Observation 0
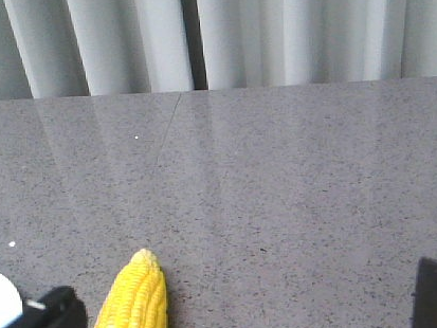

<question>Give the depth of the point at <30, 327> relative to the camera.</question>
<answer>around 9.4 cm</answer>
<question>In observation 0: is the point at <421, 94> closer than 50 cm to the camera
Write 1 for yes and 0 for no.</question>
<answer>0</answer>
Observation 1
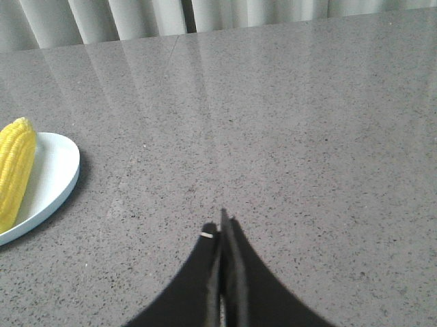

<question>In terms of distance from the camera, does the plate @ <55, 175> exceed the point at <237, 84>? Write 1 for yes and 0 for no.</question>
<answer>0</answer>
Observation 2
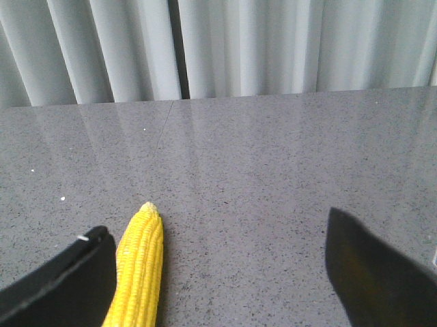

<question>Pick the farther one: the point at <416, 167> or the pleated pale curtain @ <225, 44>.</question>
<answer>the pleated pale curtain @ <225, 44></answer>
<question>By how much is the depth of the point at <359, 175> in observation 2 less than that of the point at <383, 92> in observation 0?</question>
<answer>22.2 cm</answer>
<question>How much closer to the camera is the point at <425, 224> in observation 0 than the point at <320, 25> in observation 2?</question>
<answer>22.2 cm</answer>
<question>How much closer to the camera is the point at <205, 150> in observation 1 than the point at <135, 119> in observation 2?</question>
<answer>28.3 cm</answer>
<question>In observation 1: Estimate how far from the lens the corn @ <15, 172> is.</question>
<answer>around 36.2 cm</answer>
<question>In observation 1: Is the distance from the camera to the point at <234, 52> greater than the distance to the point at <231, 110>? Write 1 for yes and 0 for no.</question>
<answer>1</answer>
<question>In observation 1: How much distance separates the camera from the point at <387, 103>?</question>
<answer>around 43.6 cm</answer>
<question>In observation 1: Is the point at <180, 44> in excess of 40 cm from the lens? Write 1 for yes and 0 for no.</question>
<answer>1</answer>
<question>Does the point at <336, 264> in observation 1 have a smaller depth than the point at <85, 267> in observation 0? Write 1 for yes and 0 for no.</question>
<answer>1</answer>
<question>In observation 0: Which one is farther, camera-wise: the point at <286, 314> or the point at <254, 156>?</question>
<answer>the point at <254, 156></answer>
